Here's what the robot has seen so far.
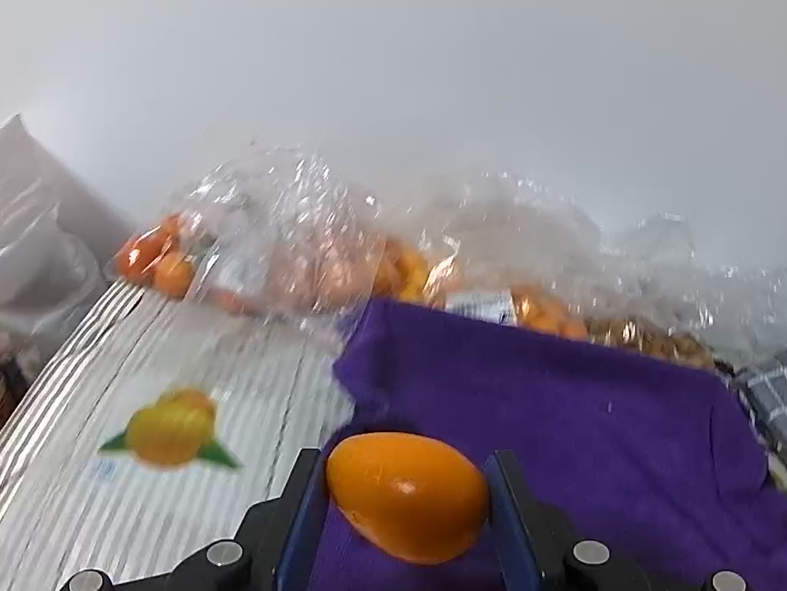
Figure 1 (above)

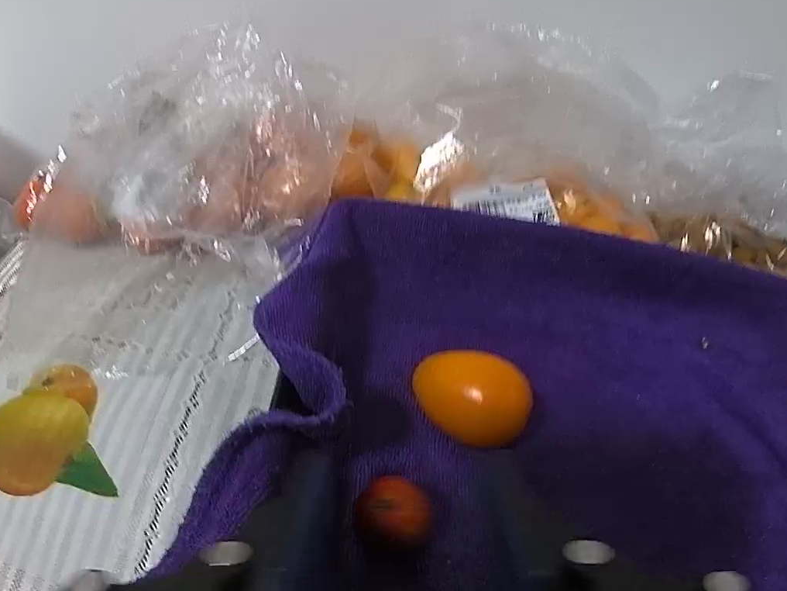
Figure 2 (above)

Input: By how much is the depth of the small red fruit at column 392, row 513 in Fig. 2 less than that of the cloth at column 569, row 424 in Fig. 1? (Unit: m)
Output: 0.207 m.
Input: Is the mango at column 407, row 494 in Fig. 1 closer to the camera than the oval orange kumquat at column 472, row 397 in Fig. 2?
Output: Yep.
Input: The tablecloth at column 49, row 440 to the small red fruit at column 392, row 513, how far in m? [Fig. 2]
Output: 0.139 m.
